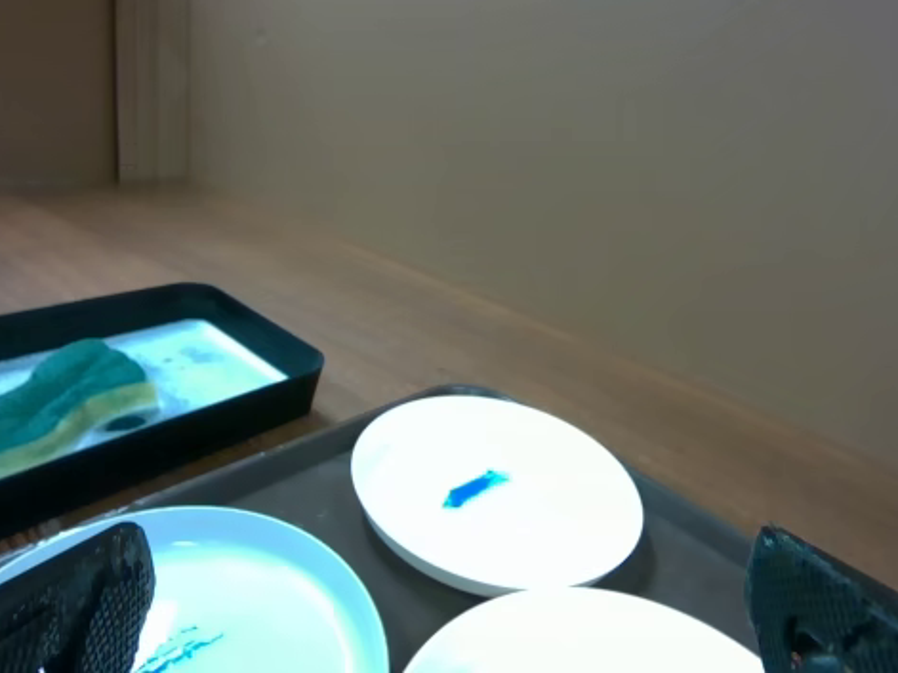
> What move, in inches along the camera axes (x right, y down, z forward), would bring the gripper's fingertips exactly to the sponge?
-10.0, 1.0, 9.9
